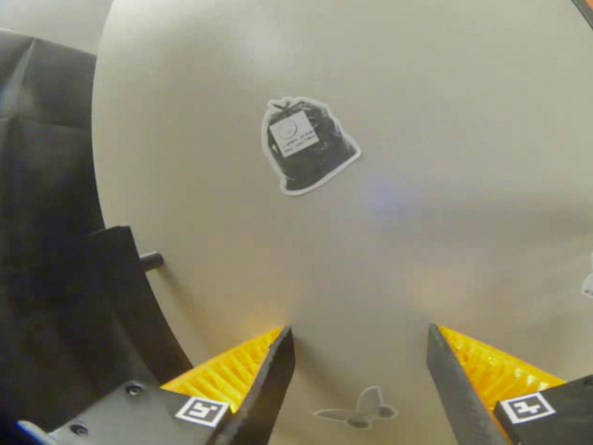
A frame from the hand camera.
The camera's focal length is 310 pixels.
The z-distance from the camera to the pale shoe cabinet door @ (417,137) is 13.0 cm.
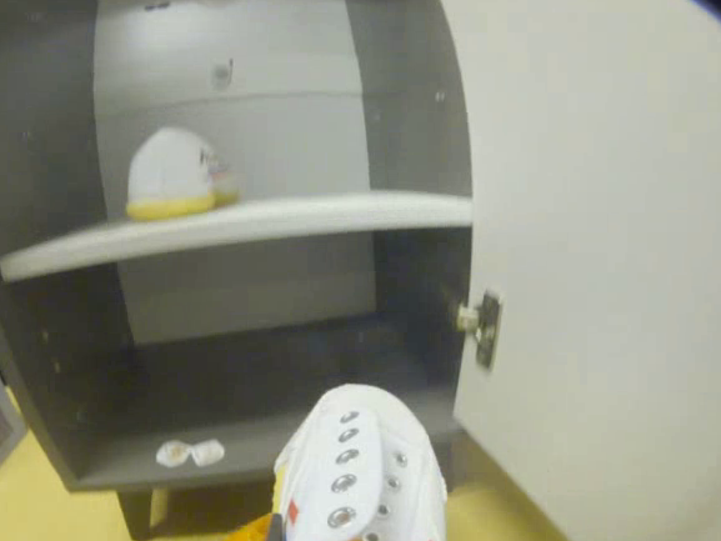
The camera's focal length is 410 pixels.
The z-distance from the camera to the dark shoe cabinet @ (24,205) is 23.2 cm.
